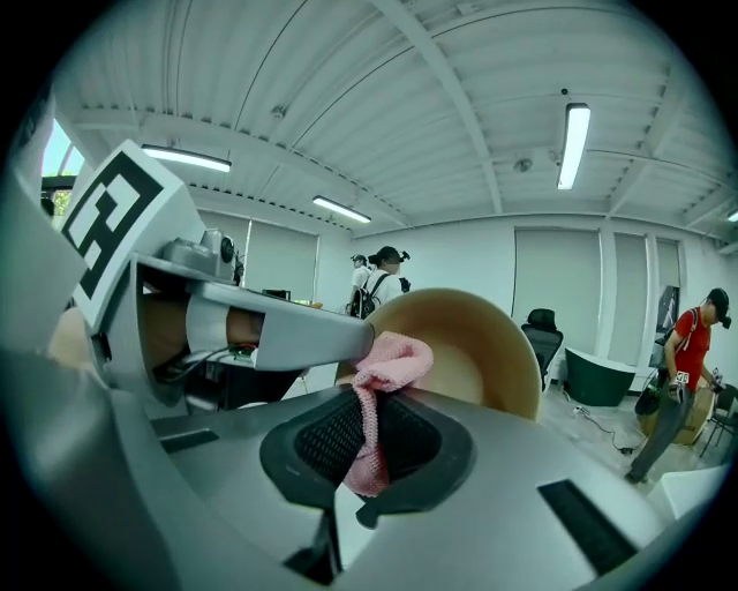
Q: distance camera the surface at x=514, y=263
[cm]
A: It's roughly 240.9 centimetres from the lens.
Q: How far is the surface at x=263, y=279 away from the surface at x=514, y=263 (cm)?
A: That's roughly 499.6 centimetres.
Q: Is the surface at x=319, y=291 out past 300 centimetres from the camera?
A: yes
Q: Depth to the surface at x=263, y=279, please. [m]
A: The surface at x=263, y=279 sits about 3.570 metres away.
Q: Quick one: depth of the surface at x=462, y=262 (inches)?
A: Estimated at 116.8 inches.
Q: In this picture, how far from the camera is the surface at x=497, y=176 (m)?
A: It's roughly 1.760 metres from the lens.
